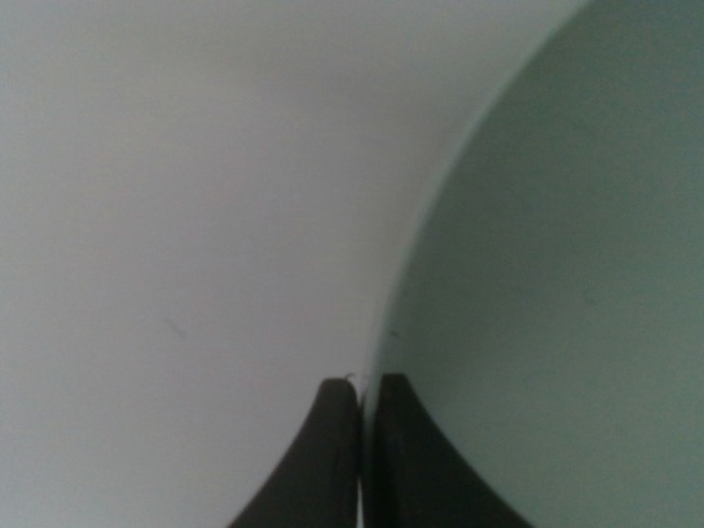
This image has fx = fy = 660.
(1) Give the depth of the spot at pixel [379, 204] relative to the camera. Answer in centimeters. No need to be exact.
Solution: 15 cm
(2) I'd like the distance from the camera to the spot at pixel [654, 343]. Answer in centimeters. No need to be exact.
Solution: 15 cm
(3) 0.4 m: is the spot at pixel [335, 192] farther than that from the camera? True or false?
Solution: False
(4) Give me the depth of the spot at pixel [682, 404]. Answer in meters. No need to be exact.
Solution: 0.15 m
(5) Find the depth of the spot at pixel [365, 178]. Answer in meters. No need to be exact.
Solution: 0.15 m
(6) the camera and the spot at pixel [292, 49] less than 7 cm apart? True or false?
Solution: False
